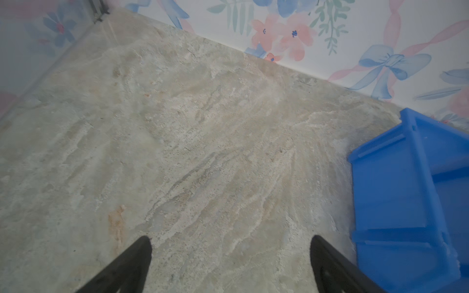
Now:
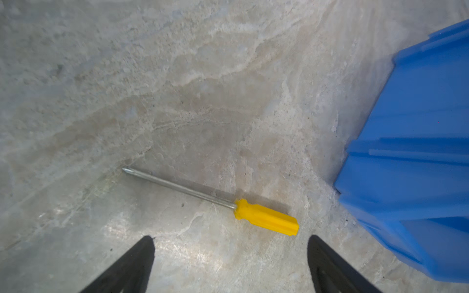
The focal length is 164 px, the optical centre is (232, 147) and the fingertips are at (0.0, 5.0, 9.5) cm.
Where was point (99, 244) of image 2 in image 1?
out of view
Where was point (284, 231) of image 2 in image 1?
out of view
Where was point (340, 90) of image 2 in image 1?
[324, 200]
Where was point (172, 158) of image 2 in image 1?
out of view
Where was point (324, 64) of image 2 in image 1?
[305, 190]
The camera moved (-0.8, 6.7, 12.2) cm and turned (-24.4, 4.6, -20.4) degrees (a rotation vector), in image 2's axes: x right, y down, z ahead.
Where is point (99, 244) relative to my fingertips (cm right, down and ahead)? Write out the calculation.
In image 1: out of view, so can't triangulate
Depth ≈ 12.1 cm
Right of the camera ≈ -9.8 cm
Down from the camera ≈ 6.7 cm
From the fingertips = (right, down, depth) - fingertips = (-9.8, 6.7, 12.1) - (0.0, 5.0, 9.5) = (-9.8, 1.7, 2.6) cm
Would closing now pinch that exact spot? no
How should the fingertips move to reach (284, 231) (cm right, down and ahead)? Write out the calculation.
In image 1: out of view, so can't triangulate
Depth ≈ 15.9 cm
Right of the camera ≈ 5.1 cm
Down from the camera ≈ 7.6 cm
From the fingertips = (right, down, depth) - fingertips = (5.1, 7.6, 15.9) - (0.0, 5.0, 9.5) = (5.1, 2.6, 6.4) cm
Would closing now pinch that exact spot? no
